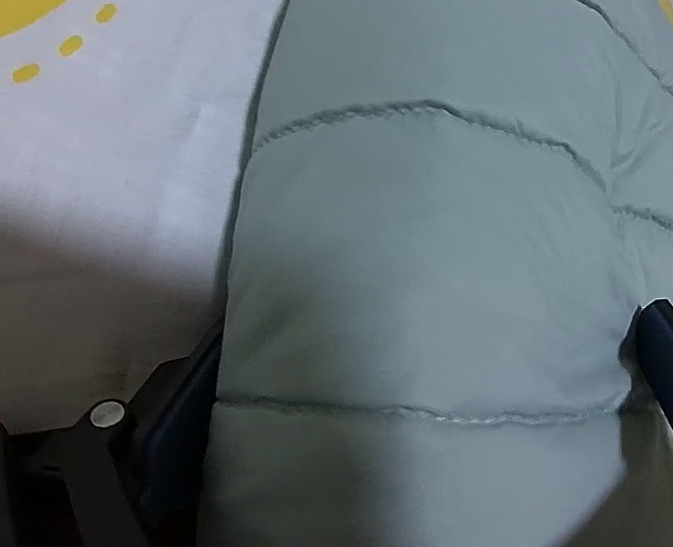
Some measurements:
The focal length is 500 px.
So is the spot at (347, 439) further from the camera than 10 centimetres, would you say? Yes or no?
No.
camera to the spot at (257, 293) distance pls
9.1 centimetres.
Tell me the distance from the viewpoint to the spot at (488, 210).
8.5 centimetres.
Estimate the camera's range to the spot at (145, 216).
9.9 centimetres.
